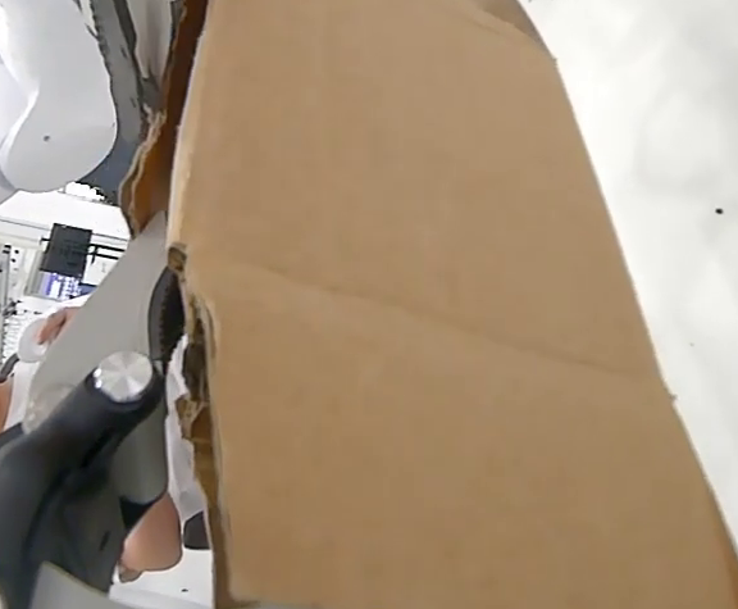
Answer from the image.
What distance separates the spot at pixel (586, 119) from the camera?
(1) 34.9cm
(2) 18.5cm
1

Which is nearest the camera out of the spot at pixel (695, 157) and the spot at pixel (356, 317)?
(1) the spot at pixel (695, 157)
(2) the spot at pixel (356, 317)
2

Which is farther from the spot the photo was taken from, the spot at pixel (55, 530) or the spot at pixel (118, 339)?
(1) the spot at pixel (55, 530)
(2) the spot at pixel (118, 339)
2

For this image, determine the depth of the spot at pixel (437, 371).
(1) 7.4cm
(2) 23.4cm
(3) 4.1cm
(4) 13.1cm
1

Let me check the distance from the spot at pixel (586, 119) to the spot at pixel (695, 157).
(1) 15.3cm
(2) 7.2cm
2

What depth would a depth sensor at the camera report for the spot at pixel (406, 341)?
(1) 4.0cm
(2) 2.2cm
(3) 7.4cm
(4) 1.2cm
3

